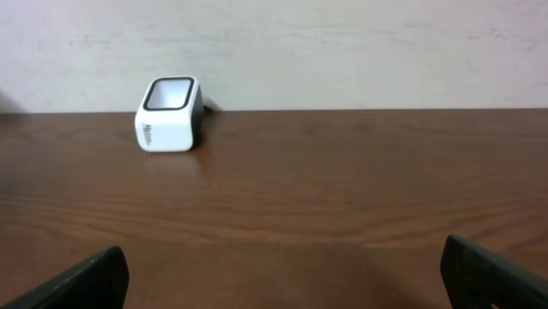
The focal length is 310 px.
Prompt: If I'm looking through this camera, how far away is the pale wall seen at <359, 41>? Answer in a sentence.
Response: The estimated depth of the pale wall seen at <359, 41> from the camera is 54.0 centimeters.

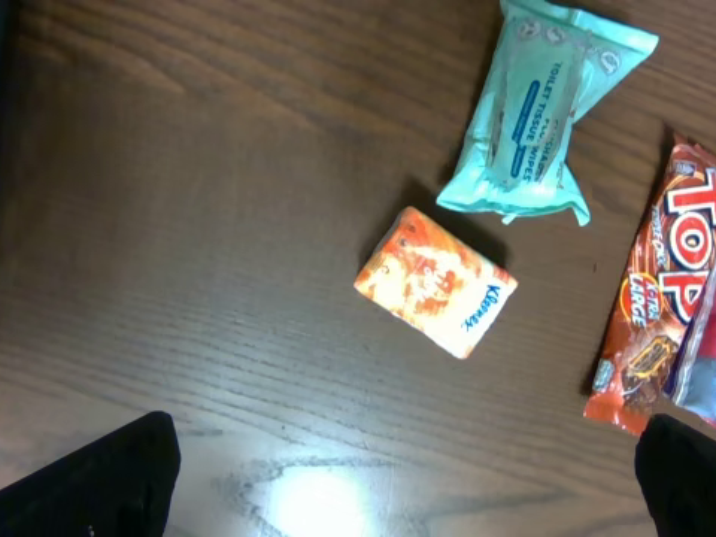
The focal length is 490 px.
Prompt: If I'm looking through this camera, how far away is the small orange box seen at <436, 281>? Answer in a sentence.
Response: The estimated depth of the small orange box seen at <436, 281> from the camera is 25.3 centimeters.

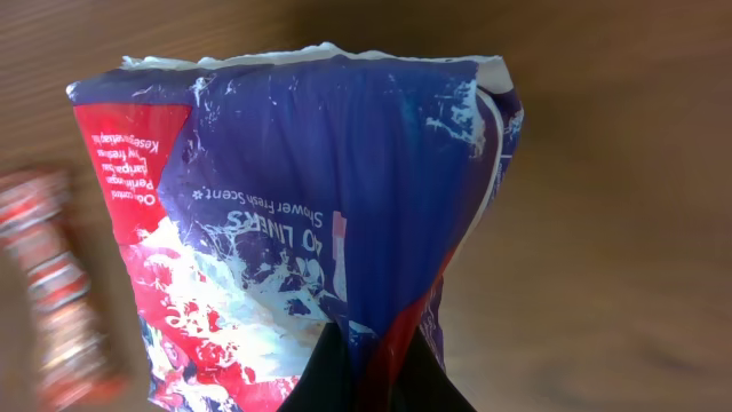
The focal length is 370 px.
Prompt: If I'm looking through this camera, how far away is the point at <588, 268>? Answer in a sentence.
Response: The estimated depth of the point at <588, 268> from the camera is 25.7 centimeters.

